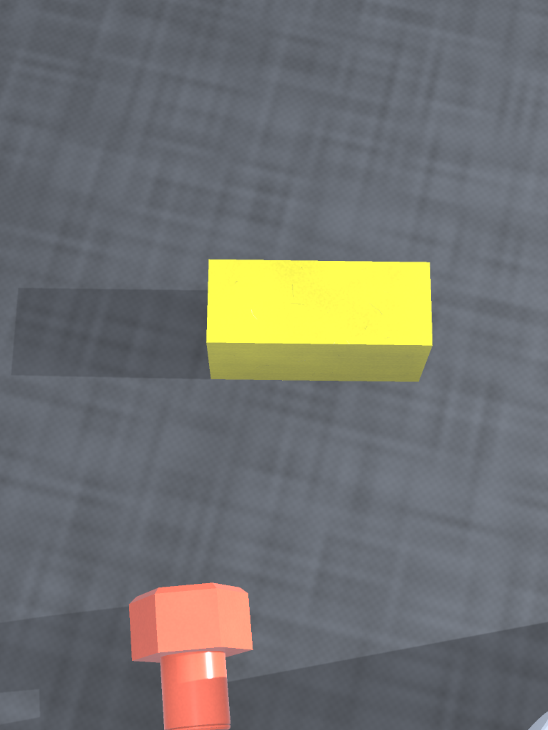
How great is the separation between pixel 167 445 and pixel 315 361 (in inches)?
2.22

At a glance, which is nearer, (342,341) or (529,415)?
(342,341)

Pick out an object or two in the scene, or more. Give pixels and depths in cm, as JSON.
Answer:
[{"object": "block", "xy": [318, 320], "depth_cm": 38.5}]

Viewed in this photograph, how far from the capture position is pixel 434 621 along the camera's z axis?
0.39 m

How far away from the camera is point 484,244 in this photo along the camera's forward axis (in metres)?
0.43

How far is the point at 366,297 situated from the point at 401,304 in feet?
0.04

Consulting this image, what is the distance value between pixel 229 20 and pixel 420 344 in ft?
0.52

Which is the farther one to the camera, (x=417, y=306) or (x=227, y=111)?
(x=227, y=111)

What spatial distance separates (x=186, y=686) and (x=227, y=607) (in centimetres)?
2.5

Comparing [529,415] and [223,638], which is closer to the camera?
[223,638]

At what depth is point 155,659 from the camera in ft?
1.23

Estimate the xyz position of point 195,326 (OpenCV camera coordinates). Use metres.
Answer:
(-0.026, -0.013, 0.422)

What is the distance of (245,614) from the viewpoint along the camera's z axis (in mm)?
374

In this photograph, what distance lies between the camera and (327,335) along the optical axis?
38.3cm

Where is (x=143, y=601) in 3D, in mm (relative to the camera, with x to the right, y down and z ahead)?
(-38, 70, 368)

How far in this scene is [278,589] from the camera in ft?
1.29

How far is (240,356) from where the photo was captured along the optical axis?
39.4 cm

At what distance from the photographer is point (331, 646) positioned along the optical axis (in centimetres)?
38.9
